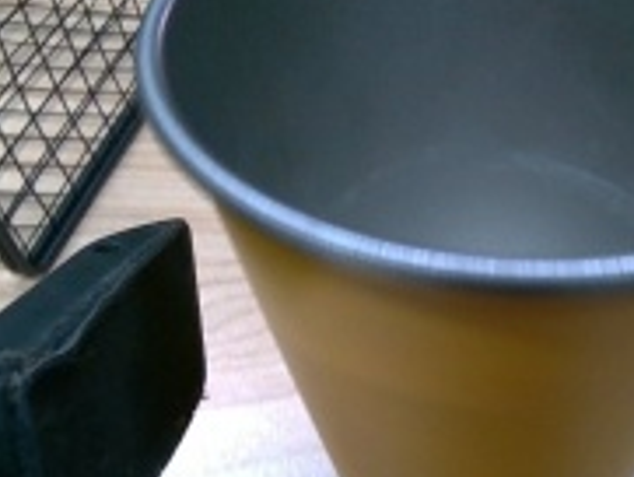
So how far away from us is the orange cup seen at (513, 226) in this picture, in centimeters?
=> Close to 14.0 centimeters.
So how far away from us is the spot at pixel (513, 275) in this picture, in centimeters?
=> Close to 5.8 centimeters.
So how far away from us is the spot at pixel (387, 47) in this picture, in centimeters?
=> Close to 12.8 centimeters.
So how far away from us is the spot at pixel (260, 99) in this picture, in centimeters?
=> Close to 11.6 centimeters.
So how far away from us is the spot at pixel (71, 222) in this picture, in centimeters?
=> Close to 23.3 centimeters.
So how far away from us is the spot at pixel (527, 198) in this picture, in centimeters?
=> Close to 13.9 centimeters.
